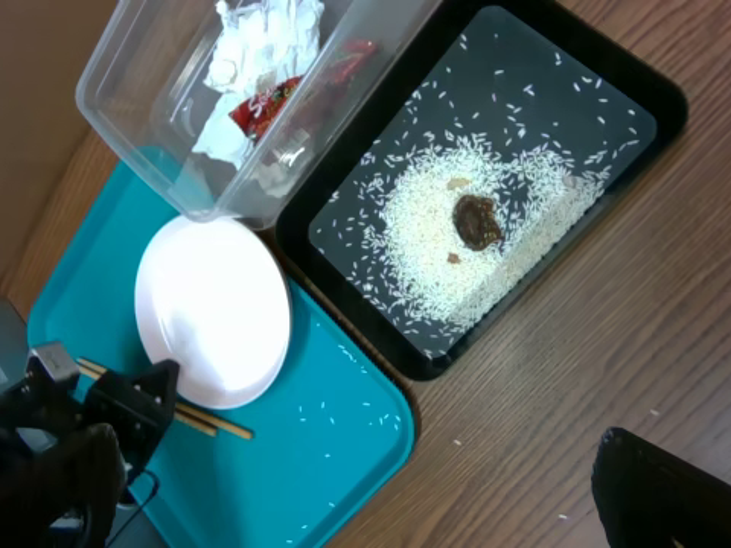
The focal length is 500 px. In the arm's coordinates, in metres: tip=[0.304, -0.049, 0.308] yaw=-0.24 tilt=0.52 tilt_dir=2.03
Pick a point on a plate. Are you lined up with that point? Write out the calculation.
Plate: pixel (212, 288)
Where the gripper would land: (497, 302)
Error right in the image ≈ -0.271 m
Error up in the image ≈ 0.004 m
Image right, in the arm's axes = (cos(yaw), sin(yaw)) = (cos(-0.24), sin(-0.24)) = (0.971, -0.238)
Image up, in the arm's axes = (-sin(yaw), cos(yaw)) = (0.238, 0.971)
Move = error right · image right + error up · image up = -0.271 · (0.971, -0.238) + 0.004 · (0.238, 0.971) = (-0.262, 0.068) m
Goal = tip + move = (0.304, -0.049) + (-0.262, 0.068) = (0.042, 0.019) m
Length of the move = √((-0.262)² + 0.068²) = 0.271 m
Lined up (within 0.02 m)? 0.271 ≥ 0.02, so no
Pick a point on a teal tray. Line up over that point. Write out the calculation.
Teal tray: pixel (265, 492)
Where the gripper would land: (497, 302)
Error right in the image ≈ -0.213 m
Error up in the image ≈ -0.193 m
Image right, in the arm's axes = (cos(yaw), sin(yaw)) = (cos(-0.24), sin(-0.24)) = (0.971, -0.238)
Image up, in the arm's axes = (-sin(yaw), cos(yaw)) = (0.238, 0.971)
Move = error right · image right + error up · image up = -0.213 · (0.971, -0.238) + (-0.193) · (0.238, 0.971) = (-0.253, -0.137) m
Goal = tip + move = (0.304, -0.049) + (-0.253, -0.137) = (0.051, -0.186) m
Length of the move = √((-0.253)² + (-0.137)²) = 0.288 m
Already lined up (within 0.02 m)? 0.288 ≥ 0.02, so no
